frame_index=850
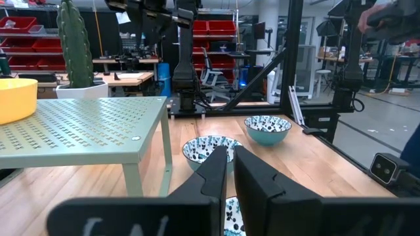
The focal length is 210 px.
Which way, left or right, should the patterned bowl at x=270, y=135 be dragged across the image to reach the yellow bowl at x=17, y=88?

left

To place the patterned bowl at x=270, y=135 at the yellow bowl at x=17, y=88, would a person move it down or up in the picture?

up

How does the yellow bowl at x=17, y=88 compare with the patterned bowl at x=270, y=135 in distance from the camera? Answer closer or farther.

closer

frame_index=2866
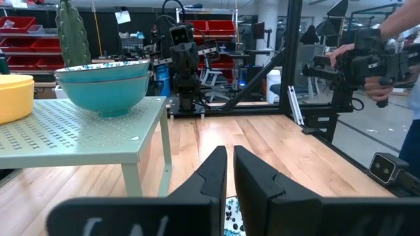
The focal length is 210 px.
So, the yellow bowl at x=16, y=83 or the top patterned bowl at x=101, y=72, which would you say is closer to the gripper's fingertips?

the top patterned bowl

